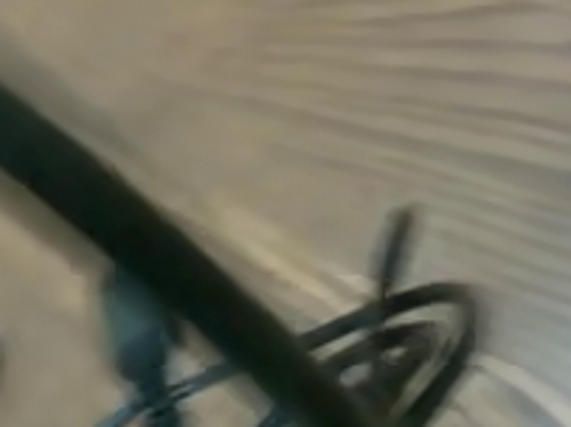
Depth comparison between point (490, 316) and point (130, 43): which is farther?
point (130, 43)
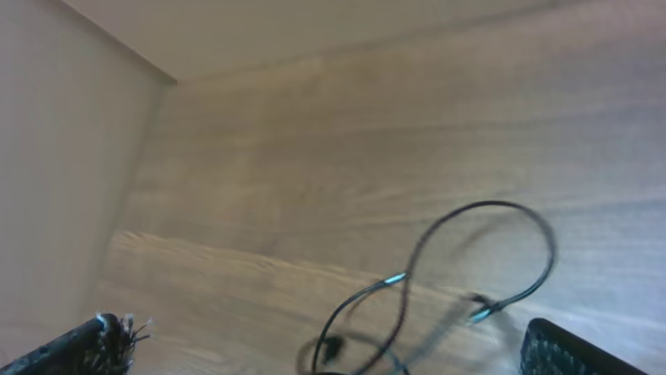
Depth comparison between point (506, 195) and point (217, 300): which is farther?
point (217, 300)
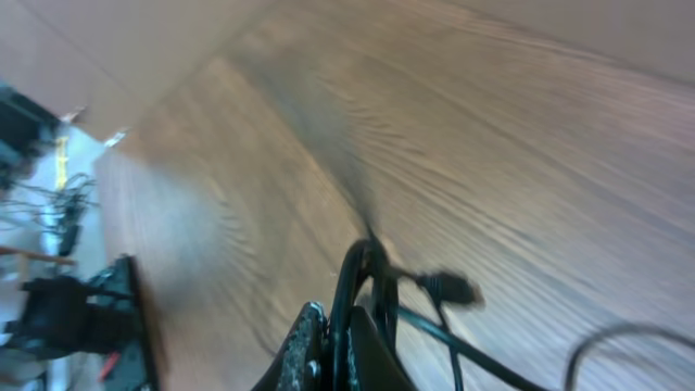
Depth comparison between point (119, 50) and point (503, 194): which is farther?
point (119, 50)
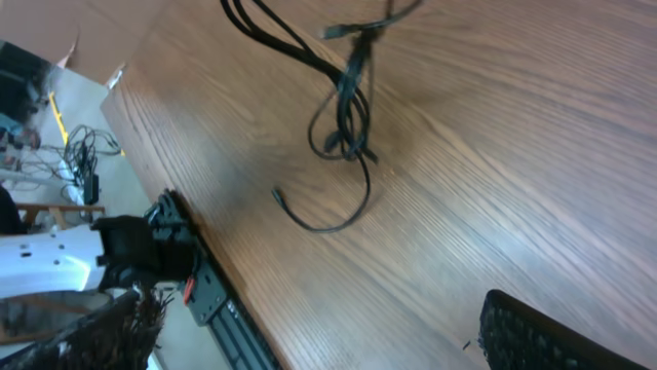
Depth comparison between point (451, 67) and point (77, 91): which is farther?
point (77, 91)
